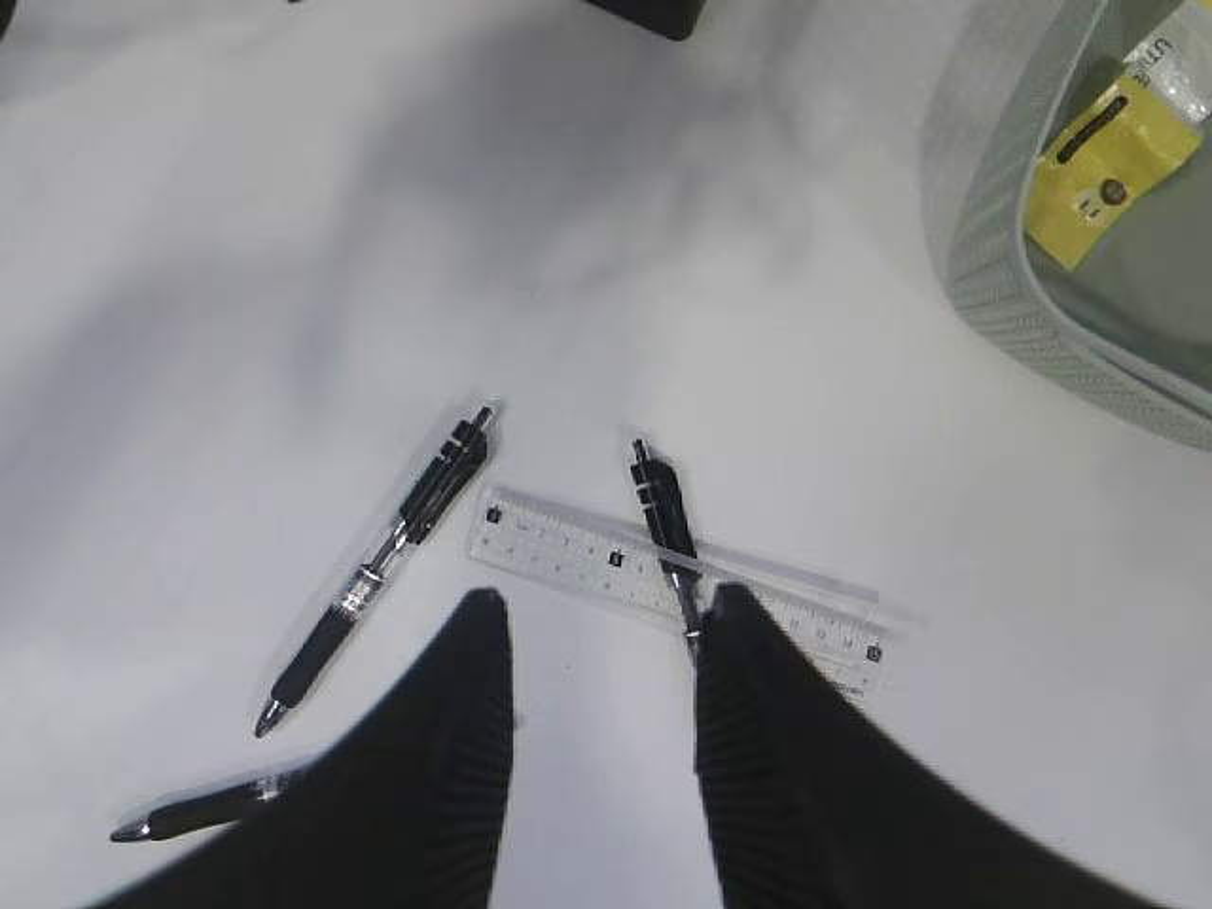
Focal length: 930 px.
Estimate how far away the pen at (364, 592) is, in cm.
34.3
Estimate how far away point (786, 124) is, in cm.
36.4
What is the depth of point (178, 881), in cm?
6.1
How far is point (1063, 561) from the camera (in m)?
0.36
